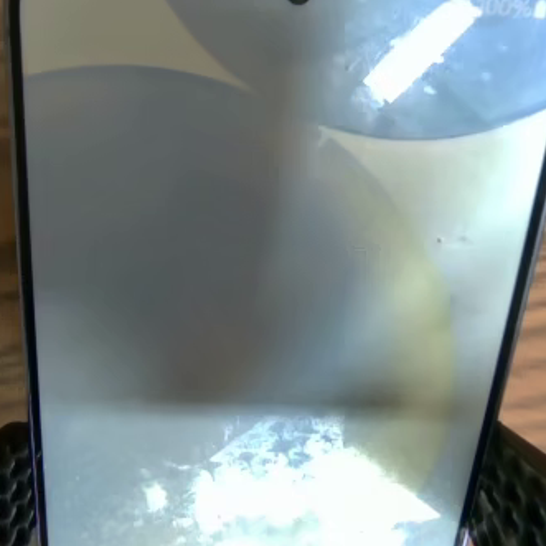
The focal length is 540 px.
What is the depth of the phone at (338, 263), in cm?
7.7
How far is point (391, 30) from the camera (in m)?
0.067
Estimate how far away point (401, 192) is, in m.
0.073
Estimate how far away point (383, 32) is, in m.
0.067
